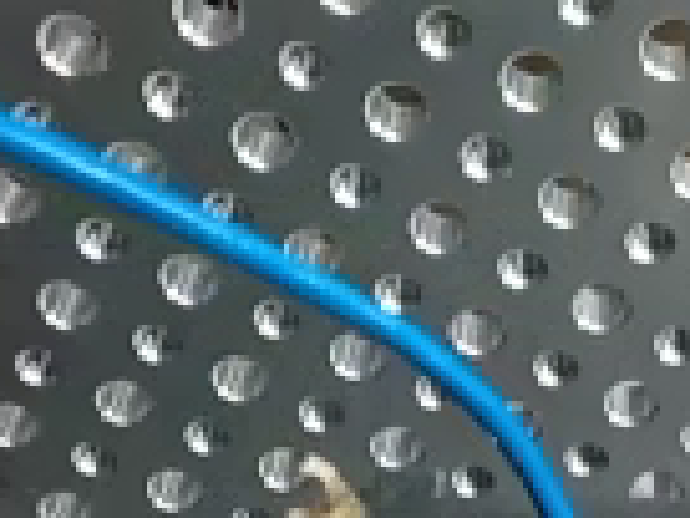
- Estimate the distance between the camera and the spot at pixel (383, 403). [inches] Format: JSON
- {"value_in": 9.9}
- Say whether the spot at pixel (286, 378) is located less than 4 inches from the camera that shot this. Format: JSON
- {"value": false}
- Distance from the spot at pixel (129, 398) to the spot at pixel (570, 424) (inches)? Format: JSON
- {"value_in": 2.9}
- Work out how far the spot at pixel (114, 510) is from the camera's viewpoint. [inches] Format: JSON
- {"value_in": 10.7}
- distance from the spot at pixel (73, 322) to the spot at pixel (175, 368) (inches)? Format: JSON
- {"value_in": 0.7}
